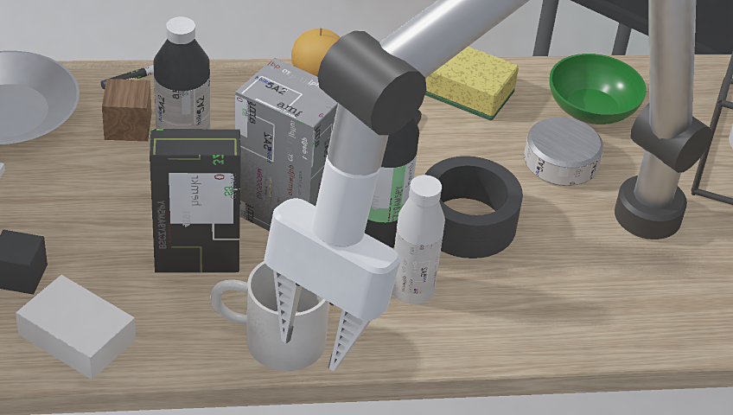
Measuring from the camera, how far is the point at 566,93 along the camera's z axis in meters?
1.703

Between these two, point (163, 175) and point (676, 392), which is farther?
point (676, 392)

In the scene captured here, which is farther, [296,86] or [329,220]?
[296,86]

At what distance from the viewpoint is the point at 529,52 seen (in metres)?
3.111

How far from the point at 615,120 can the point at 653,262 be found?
0.204m

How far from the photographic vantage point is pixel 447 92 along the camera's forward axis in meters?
1.672

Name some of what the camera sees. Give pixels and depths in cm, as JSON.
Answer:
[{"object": "sponge", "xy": [474, 82], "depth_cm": 165.3}, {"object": "box", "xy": [281, 139], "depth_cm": 141.4}]

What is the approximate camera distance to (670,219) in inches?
59.85

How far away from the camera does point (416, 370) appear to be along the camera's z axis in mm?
1386

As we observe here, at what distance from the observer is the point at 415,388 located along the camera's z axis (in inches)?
54.51

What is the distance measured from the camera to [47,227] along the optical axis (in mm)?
1491

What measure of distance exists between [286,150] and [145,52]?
1.665m

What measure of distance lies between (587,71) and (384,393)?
0.537 metres

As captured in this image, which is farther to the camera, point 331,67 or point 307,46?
point 307,46

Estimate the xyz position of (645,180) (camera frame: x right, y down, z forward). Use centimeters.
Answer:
(29.2, -2.9, 151.0)

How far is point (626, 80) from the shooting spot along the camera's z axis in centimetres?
170.5

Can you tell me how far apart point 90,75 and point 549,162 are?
0.541 meters

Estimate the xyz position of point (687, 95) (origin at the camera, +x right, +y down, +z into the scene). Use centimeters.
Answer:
(31.3, -10.9, 140.4)
